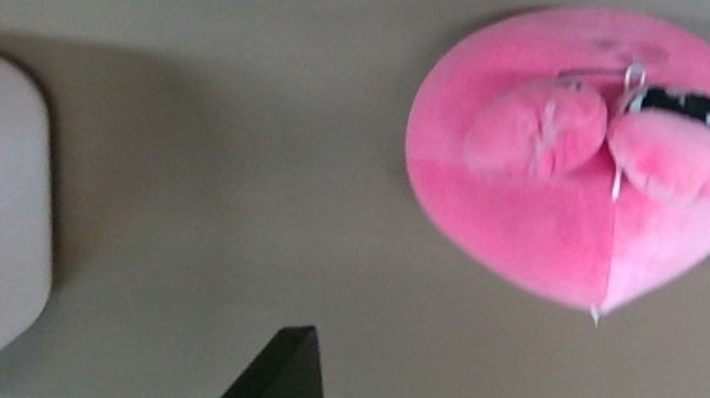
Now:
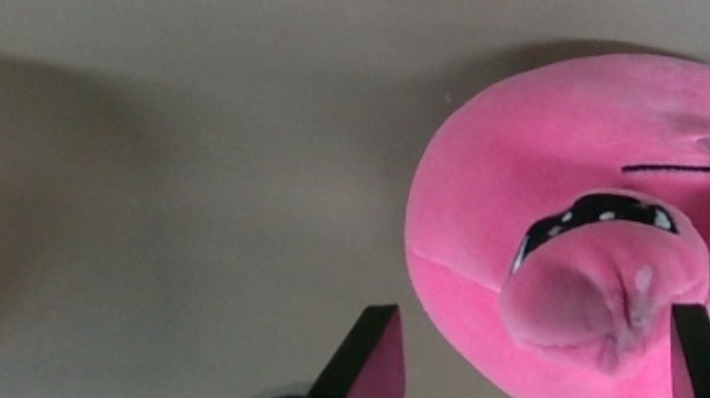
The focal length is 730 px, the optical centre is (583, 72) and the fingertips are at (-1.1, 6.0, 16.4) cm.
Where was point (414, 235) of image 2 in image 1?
[411, 144]
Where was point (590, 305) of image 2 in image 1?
[519, 134]
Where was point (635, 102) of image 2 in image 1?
[571, 32]
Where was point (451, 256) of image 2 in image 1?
[437, 150]
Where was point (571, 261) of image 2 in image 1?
[506, 108]
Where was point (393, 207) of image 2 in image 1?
[398, 139]
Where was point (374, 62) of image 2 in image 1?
[381, 32]
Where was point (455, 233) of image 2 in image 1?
[439, 133]
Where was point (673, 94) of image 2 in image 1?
[601, 27]
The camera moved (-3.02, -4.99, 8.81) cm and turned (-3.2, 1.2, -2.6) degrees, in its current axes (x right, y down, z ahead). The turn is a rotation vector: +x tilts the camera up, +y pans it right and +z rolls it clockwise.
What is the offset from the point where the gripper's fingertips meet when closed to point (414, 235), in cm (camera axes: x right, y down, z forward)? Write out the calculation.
Same point in image 1: (411, 144)
Lens distortion: small
With the camera's turn undone = (411, 144) rotated by (3.2, -1.2, 2.6) degrees = (393, 95)
Shift in y = 95 − 235 = -140 px
Pixels from centre = 95 − 72 = 23 px
Depth = (focal length × move down − pixels from centre × move ahead) ÷ shift = (730 × (-4.99) − 23 × 8.81) ÷ (-140) = (-3642.7 − 202.63) ÷ (-140) = -3845.33 ÷ (-140) = 27.5 cm
Right of the camera = (x − centre x) × depth ÷ focal length = (414 − 583) × 27.5 ÷ 730 = -6.4 cm
Down from the camera = (y − centre y) × depth ÷ focal length = (235 − 72) × 27.5 ÷ 730 = 6.1 cm
From the fingertips = (right, down, depth) − fingertips = (-6.4, 6.1, 27.5) − (-1.1, 6.0, 16.4) = (-5.3, 0.1, 11.1) cm
Between the fingers? no
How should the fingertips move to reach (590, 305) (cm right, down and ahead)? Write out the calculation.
Same point in image 1: (519, 134)
Lens distortion: small
With the camera's turn undone = (519, 134) rotated by (3.2, -1.2, 2.6) degrees = (502, 90)
Shift in y = 90 − 305 = -215 px
Pixels from centre = 90 − 72 = 18 px
Depth = (focal length × move down − pixels from centre × move ahead) ÷ shift = (730 × (-4.99) − 18 × 8.81) ÷ (-215) = (-3642.7 − 158.58) ÷ (-215) = -3801.28 ÷ (-215) = 17.7 cm
Right of the camera = (x − centre x) × depth ÷ focal length = (590 − 583) × 17.7 ÷ 730 = 0.2 cm
Down from the camera = (y − centre y) × depth ÷ focal length = (305 − 72) × 17.7 ÷ 730 = 5.6 cm
From the fingertips = (right, down, depth) − fingertips = (0.2, 5.6, 17.7) − (-1.1, 6.0, 16.4) = (1.3, -0.4, 1.3) cm
Between the fingers? maybe
